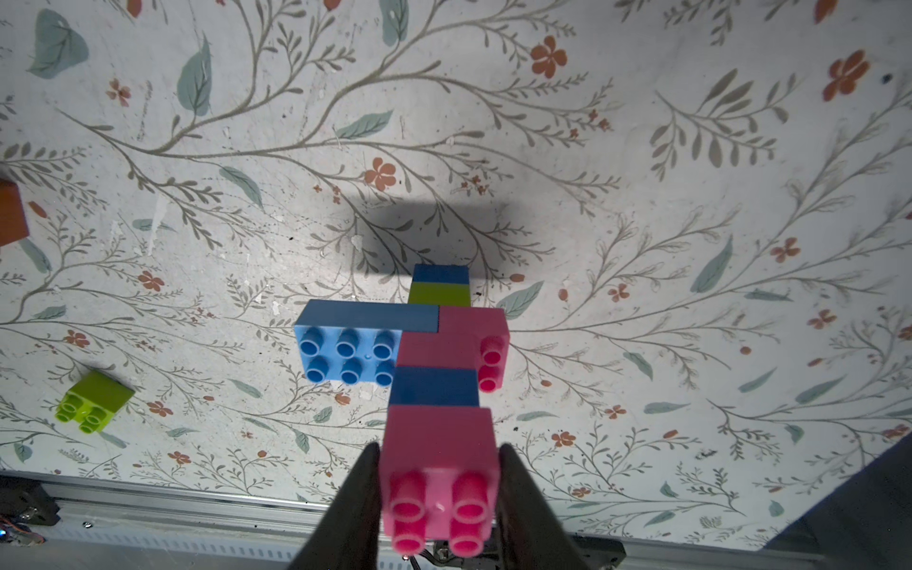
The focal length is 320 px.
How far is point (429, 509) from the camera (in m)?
0.085
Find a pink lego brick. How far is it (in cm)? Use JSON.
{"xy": [438, 456], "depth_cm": 8.3}
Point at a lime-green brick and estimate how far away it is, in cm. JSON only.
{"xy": [93, 400], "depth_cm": 22.9}
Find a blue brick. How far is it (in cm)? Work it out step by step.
Position in the image: (422, 386)
Opposite edges: (392, 386), (477, 387)
Size in the image = sqrt((477 - 392)^2 + (387 - 386)^2) = 85 px
Actual size: about 3.0 cm
Depth = focal length * actual size / size in the image = 320 * 3.0 / 85 = 11.3 cm
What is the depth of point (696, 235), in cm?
17.5
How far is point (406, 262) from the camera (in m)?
0.188
